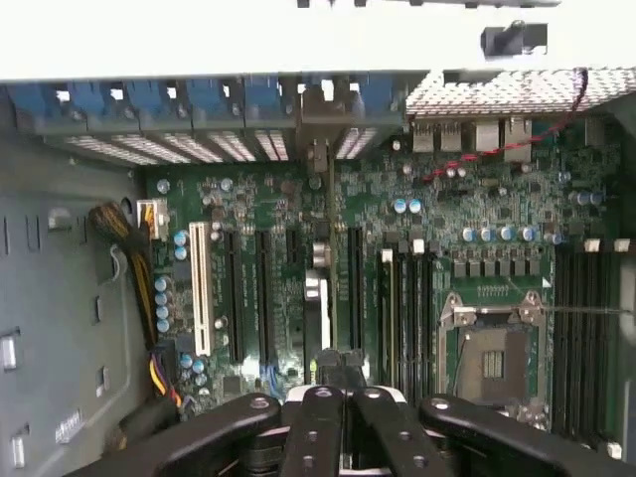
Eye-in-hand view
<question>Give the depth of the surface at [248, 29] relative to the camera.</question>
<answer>10.7 centimetres</answer>
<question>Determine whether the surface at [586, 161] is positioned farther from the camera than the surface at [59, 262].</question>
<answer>Yes</answer>
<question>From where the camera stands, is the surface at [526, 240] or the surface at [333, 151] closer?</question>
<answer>The surface at [333, 151]</answer>
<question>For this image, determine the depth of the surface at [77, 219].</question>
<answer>18.9 centimetres</answer>
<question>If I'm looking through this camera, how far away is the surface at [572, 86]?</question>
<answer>18.0 centimetres</answer>
